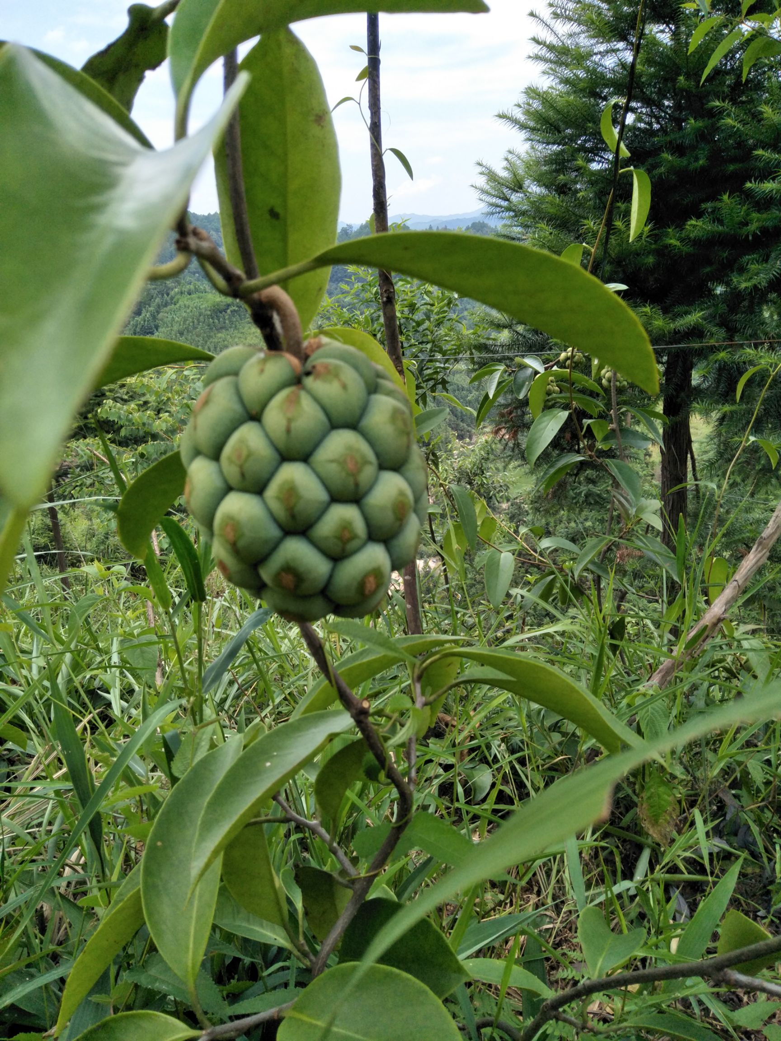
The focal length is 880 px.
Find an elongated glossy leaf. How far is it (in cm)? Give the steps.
Pixel: (515, 290)
Opposite edges: (340, 244), (649, 344)
Apparent size = sqrt((649 - 340)**2 + (344 - 244)**2) = 325 px
Physical size ~ 9.0 cm
Depth = focal length * physical size / apparent size = 880 * 9.0 / 325 = 24.4 cm
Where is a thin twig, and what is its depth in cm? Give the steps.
Pixel: (386, 768)
Opposite edges: (305, 621), (324, 968)
Apparent size = sqrt((324 - 305)**2 + (968 - 621)**2) = 348 px
Physical size ~ 13.0 cm
Depth = focal length * physical size / apparent size = 880 * 13.0 / 348 = 32.9 cm
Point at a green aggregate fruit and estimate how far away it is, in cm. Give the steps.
Pixel: (305, 477)
Opposite edges: (264, 352), (351, 616)
Apparent size = sqrt((351 - 264)**2 + (616 - 352)**2) = 278 px
Physical size ~ 8.2 cm
Depth = focal length * physical size / apparent size = 880 * 8.2 / 278 = 26.0 cm
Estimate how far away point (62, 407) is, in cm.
15.3
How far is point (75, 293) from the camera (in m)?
0.166
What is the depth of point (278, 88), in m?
0.308
